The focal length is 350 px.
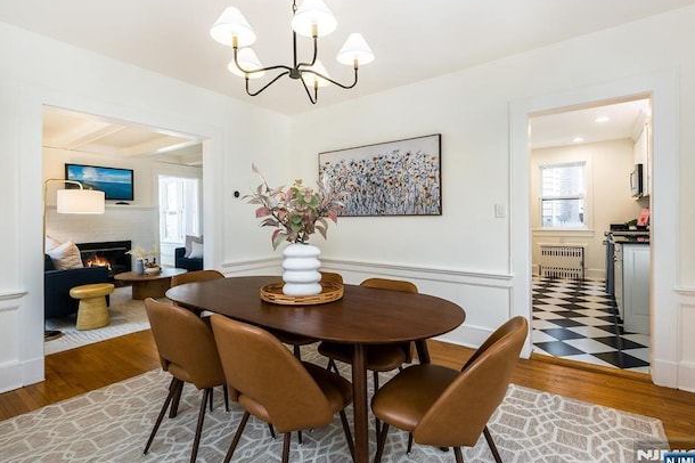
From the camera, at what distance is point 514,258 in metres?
2.92

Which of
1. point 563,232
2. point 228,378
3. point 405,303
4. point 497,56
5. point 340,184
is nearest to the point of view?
point 228,378

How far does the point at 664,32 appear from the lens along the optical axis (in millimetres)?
2346

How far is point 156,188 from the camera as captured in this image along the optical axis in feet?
22.9

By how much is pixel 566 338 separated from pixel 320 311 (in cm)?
287

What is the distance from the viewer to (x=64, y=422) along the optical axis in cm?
199

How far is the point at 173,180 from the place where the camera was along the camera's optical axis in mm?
7755

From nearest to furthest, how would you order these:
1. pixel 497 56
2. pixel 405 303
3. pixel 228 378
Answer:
pixel 228 378, pixel 405 303, pixel 497 56

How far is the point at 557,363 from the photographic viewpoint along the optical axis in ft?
9.20

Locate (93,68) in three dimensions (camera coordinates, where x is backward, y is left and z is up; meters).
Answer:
(-2.72, 2.02, 1.29)

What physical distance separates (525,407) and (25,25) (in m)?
4.15

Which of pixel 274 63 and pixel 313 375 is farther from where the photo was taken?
pixel 274 63

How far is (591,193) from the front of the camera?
6206 mm

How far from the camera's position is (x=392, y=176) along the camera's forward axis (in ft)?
11.7

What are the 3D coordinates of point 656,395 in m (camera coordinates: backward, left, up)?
(-2.29, -2.00, -1.06)

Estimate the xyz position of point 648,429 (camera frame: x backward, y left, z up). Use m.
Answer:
(-1.91, -1.63, -1.07)

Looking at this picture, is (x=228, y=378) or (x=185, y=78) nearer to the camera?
(x=228, y=378)

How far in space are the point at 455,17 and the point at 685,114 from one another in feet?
5.37

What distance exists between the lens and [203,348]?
5.19ft

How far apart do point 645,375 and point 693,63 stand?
2143mm

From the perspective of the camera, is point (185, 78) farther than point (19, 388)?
Yes

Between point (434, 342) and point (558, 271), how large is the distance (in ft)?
14.5

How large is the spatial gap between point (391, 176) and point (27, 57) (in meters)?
3.03
